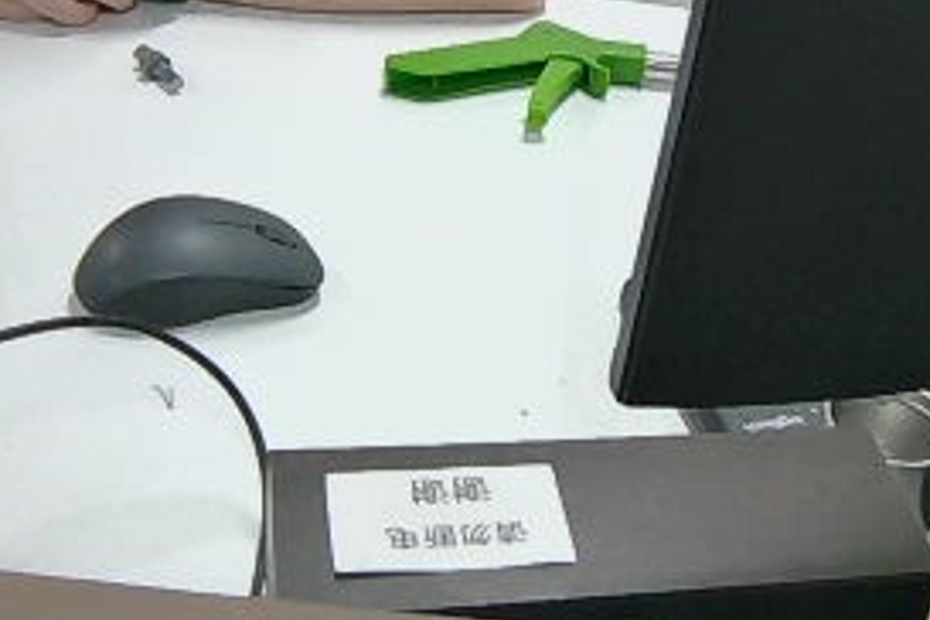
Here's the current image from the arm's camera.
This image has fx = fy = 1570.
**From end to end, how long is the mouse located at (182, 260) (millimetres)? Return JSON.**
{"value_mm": 103}

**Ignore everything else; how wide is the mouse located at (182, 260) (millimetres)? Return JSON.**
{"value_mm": 60}

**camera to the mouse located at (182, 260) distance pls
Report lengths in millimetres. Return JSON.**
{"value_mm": 708}

